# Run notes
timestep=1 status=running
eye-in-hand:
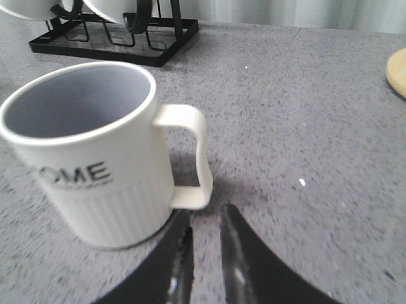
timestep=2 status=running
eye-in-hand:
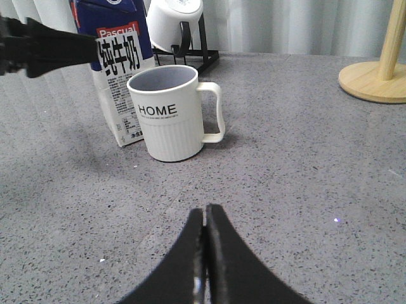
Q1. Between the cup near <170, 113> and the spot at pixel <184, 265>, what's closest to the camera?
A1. The spot at pixel <184, 265>.

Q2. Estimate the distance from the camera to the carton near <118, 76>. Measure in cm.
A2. 37.3 cm.

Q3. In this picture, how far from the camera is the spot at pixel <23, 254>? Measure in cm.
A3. 28.8 cm.

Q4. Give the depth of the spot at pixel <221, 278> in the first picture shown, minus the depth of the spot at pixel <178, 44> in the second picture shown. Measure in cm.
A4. -38.4 cm.

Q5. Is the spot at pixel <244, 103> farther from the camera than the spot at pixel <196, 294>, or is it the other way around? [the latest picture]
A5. The spot at pixel <244, 103>.

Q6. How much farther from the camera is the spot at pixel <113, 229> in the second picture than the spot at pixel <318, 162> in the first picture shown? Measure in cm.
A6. 6.2 cm.

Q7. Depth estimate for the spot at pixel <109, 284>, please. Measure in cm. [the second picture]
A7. 24.9 cm.

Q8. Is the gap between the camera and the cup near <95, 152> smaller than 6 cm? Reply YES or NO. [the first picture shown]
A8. NO.

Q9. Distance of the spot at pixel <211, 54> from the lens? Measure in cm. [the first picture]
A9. 40.9 cm.

